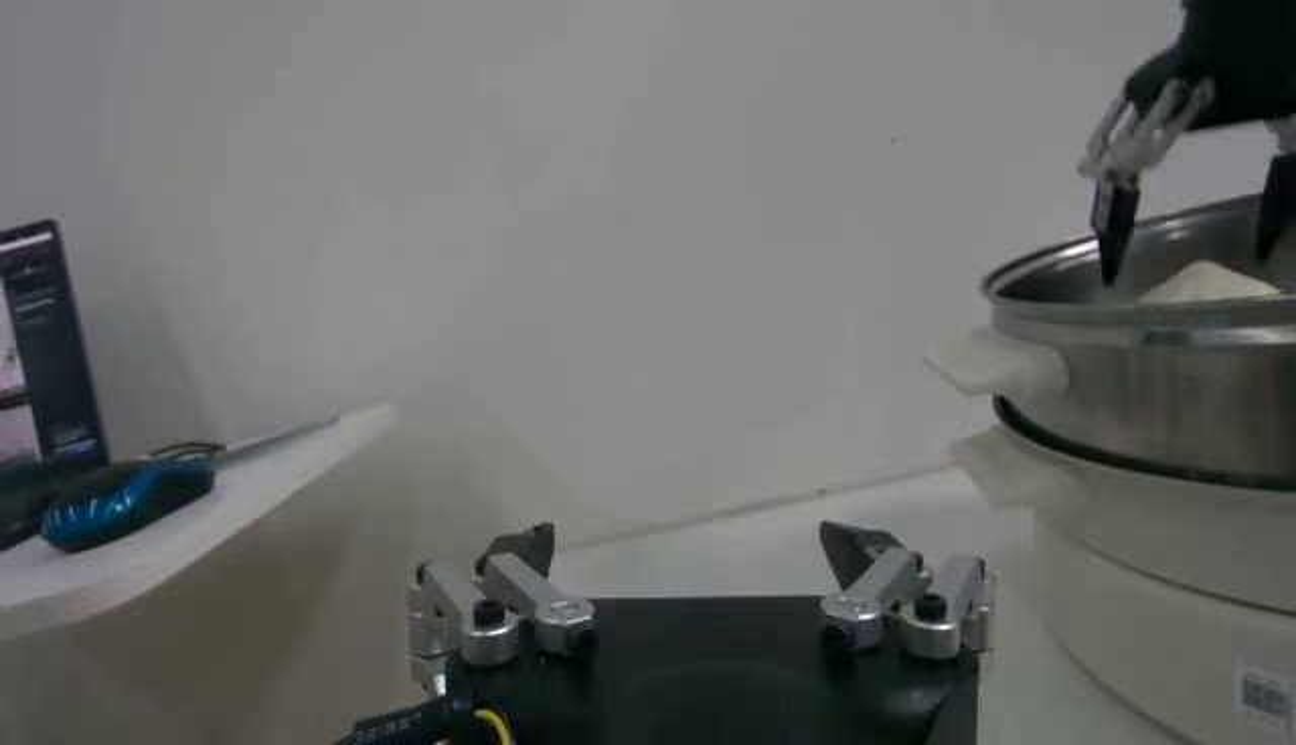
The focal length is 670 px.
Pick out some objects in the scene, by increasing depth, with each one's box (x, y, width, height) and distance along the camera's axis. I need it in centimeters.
- metal steamer basket: [929, 196, 367, 294], 29.8 cm
- blue computer mouse: [40, 458, 175, 95], 39.2 cm
- laptop: [0, 221, 109, 326], 65.9 cm

